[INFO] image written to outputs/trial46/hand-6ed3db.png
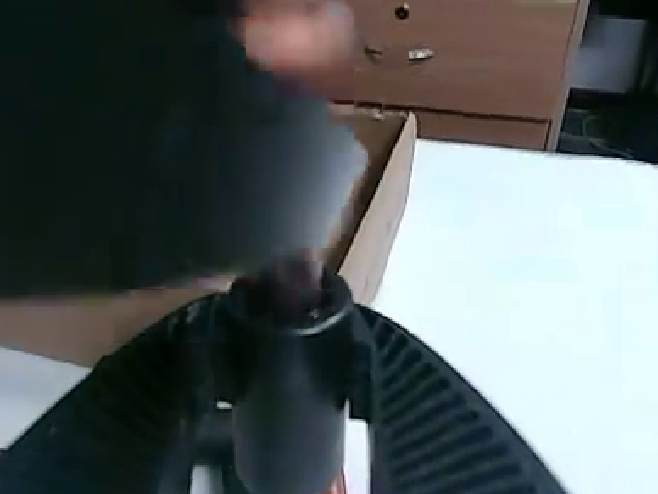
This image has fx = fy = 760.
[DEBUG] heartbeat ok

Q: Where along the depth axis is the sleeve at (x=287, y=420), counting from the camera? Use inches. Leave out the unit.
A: 4.8
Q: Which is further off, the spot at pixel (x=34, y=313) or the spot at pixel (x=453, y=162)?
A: spot at pixel (x=453, y=162)
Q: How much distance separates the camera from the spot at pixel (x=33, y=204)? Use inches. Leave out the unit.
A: 2.3
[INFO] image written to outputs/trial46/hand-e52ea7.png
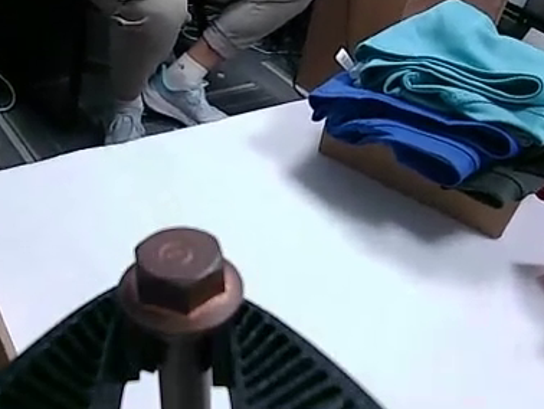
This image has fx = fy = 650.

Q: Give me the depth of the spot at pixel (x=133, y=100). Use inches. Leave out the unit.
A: 63.6
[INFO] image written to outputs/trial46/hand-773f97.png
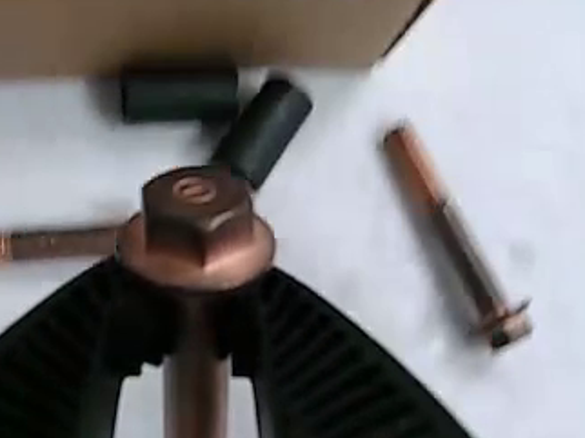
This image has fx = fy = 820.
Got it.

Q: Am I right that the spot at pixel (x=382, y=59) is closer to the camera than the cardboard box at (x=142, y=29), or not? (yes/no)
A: no
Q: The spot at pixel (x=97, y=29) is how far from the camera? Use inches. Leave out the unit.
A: 8.8
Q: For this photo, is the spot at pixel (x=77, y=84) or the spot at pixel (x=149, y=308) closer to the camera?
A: spot at pixel (x=149, y=308)
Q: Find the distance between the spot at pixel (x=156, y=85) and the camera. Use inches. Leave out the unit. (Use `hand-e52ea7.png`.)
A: 72.1
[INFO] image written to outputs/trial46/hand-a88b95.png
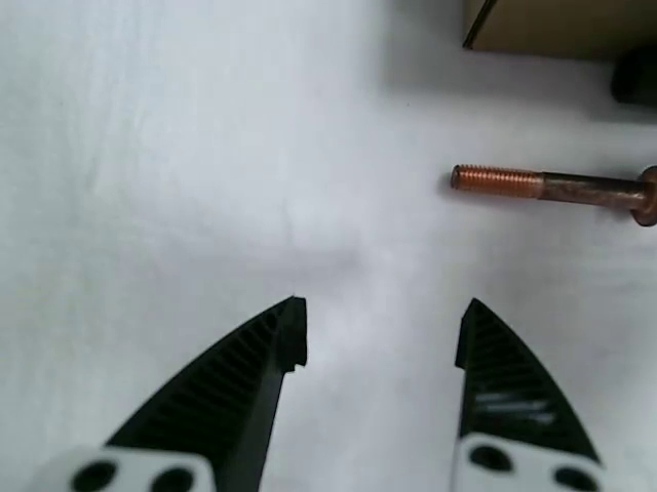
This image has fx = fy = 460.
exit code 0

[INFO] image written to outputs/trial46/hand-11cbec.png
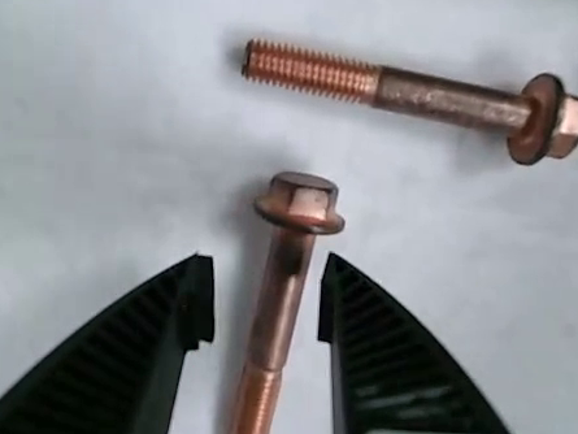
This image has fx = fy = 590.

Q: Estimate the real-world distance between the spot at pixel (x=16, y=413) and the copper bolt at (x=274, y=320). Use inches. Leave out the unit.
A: 2.6
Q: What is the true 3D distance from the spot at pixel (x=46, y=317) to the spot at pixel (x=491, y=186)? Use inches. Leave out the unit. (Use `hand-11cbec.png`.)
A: 4.5
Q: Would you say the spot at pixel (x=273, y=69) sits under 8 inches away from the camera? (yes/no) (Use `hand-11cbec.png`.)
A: yes
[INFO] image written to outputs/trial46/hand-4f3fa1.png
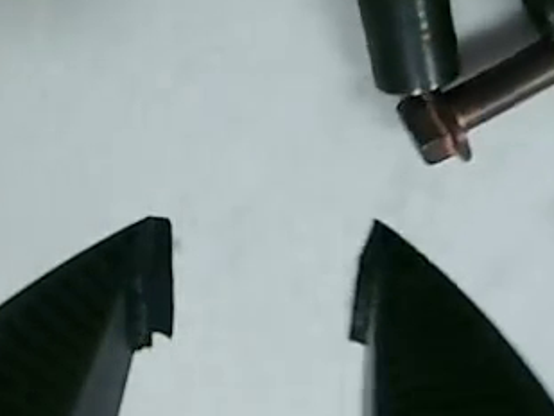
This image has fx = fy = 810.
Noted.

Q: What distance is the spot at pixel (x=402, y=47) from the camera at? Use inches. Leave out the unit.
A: 6.3
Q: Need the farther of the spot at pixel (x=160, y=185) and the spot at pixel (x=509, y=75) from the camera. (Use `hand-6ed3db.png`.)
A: spot at pixel (x=509, y=75)
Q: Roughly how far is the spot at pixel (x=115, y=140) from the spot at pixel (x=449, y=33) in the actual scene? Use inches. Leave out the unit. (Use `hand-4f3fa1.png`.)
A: 3.0
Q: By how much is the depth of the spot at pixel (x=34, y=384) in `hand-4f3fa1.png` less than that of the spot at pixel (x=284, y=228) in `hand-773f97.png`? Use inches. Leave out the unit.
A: 6.3
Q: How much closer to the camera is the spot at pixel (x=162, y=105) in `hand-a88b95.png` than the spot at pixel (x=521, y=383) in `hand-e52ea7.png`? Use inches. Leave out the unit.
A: 8.2
